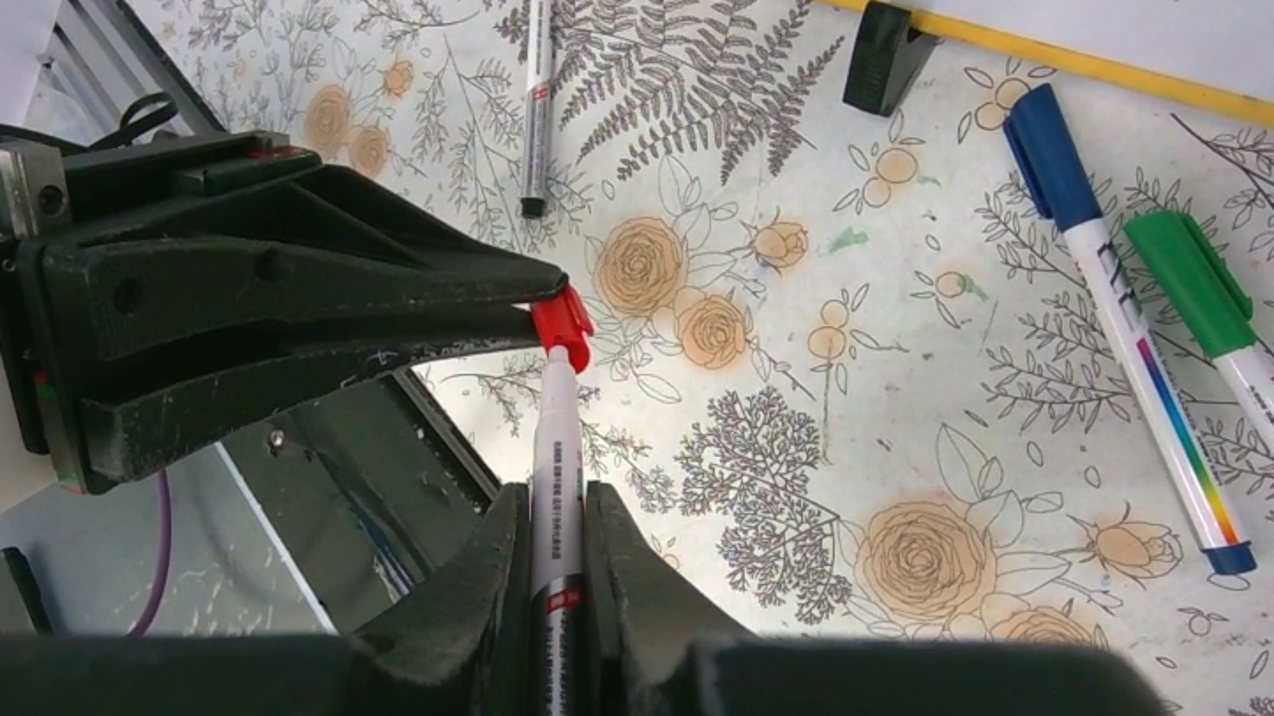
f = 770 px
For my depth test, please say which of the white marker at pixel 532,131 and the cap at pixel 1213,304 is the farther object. The white marker
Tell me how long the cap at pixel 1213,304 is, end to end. 4.1 centimetres
